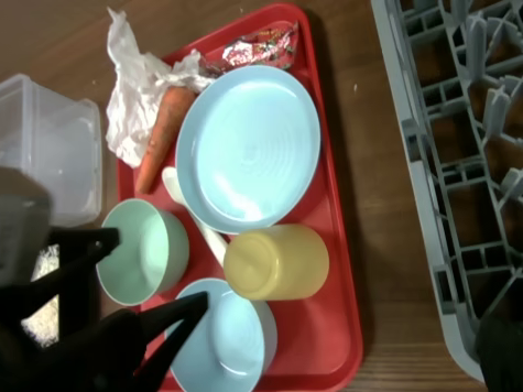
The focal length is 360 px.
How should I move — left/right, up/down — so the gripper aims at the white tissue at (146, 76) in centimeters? Left: 19.5cm / up: 2.7cm.
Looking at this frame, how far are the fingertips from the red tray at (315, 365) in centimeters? Approximately 27.8cm.
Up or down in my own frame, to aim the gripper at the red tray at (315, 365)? Down.
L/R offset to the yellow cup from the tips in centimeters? Left: 2.6cm.
